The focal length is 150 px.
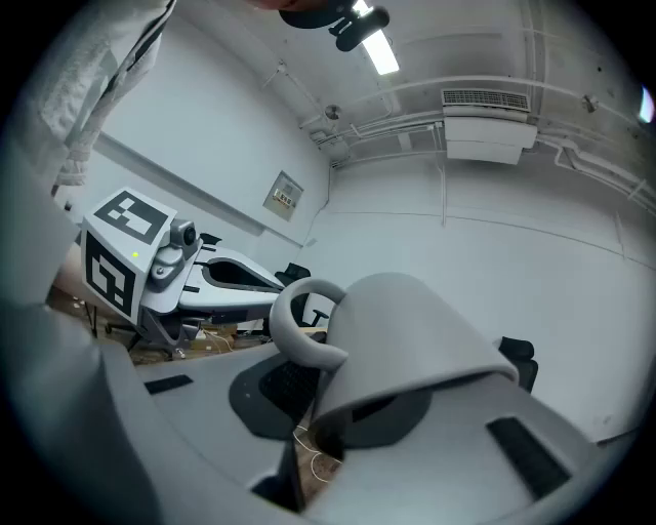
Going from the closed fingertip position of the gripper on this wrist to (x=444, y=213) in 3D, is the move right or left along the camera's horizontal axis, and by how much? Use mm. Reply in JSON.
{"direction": "right", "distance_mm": 1196}

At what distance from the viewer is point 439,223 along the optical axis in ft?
4.55

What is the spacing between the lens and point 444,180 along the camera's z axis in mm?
1373

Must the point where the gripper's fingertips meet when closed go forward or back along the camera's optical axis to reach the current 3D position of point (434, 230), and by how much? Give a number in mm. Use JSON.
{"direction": "forward", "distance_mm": 1297}

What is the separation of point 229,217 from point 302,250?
1215 mm

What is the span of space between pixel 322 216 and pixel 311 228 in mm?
267

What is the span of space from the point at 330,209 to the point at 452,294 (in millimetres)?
1952

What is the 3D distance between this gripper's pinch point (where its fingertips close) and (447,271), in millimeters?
1571

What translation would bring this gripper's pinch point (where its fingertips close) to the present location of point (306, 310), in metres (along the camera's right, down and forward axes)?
(-0.301, 0.623, 1.904)

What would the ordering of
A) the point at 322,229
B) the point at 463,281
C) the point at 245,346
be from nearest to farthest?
the point at 463,281
the point at 245,346
the point at 322,229

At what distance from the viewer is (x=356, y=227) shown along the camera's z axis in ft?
6.48

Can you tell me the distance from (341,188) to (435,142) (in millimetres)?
1479

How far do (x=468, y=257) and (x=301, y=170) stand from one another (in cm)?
221.9

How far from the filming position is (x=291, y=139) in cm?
170.7

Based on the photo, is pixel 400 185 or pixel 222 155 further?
pixel 400 185

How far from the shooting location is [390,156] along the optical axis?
1.84m

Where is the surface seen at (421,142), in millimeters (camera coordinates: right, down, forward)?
(1251, -1607, 1620)

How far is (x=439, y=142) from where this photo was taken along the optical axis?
134.5 centimetres

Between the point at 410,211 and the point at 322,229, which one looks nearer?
the point at 410,211

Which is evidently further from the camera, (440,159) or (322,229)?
(322,229)

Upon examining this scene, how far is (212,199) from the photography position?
1.27 m

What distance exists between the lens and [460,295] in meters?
1.10

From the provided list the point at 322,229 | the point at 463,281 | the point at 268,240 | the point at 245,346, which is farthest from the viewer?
the point at 322,229

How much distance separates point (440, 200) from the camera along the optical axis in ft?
4.70

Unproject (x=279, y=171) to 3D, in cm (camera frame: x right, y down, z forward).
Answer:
(-62.7, -109.6, 172.1)

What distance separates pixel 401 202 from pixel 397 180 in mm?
368

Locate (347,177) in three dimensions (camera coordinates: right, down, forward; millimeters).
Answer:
(297, -1349, 2362)
